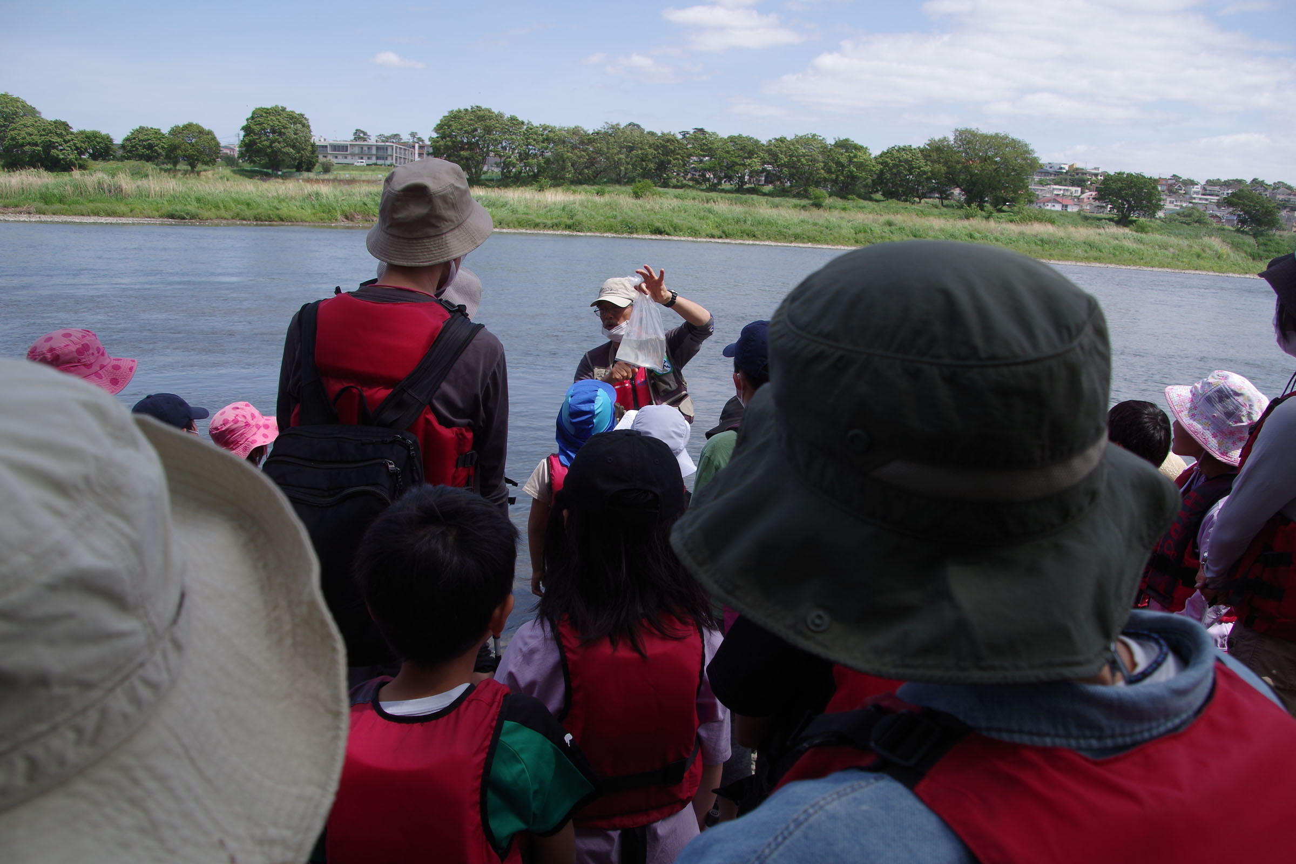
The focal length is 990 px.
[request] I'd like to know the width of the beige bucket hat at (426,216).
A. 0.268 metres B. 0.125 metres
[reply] A
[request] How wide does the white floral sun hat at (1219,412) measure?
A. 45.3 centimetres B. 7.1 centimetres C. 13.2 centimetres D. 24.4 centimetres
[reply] D
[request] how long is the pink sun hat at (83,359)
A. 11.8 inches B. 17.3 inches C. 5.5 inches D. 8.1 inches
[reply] A
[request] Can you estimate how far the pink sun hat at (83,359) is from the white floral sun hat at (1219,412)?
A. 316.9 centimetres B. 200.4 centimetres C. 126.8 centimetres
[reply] A
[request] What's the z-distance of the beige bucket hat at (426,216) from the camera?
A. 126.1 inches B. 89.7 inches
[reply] B
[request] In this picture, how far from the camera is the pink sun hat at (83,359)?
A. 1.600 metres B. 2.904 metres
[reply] B
